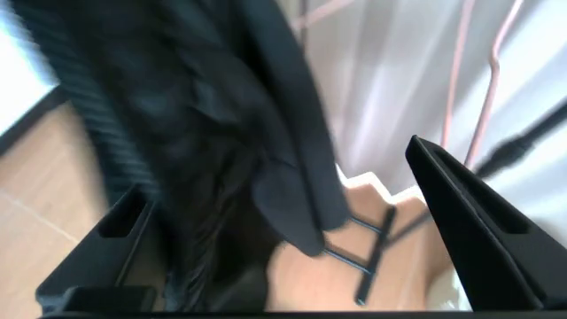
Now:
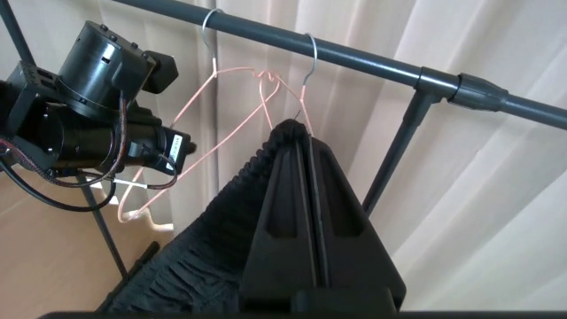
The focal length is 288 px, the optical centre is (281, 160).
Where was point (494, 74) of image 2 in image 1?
out of view
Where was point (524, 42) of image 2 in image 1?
out of view
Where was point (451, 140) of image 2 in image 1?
out of view
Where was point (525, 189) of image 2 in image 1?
out of view
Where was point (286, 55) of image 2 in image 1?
out of view
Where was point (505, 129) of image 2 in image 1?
out of view
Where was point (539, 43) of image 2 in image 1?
out of view
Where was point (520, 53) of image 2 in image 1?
out of view
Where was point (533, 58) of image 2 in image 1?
out of view
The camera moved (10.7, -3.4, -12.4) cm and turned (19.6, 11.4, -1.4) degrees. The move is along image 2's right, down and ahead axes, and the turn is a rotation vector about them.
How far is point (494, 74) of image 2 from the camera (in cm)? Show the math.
Match in image 1: out of view, so can't triangulate
Depth ≈ 47.5 cm
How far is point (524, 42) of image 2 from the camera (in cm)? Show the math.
Match in image 1: out of view, so can't triangulate
Depth ≈ 43.4 cm
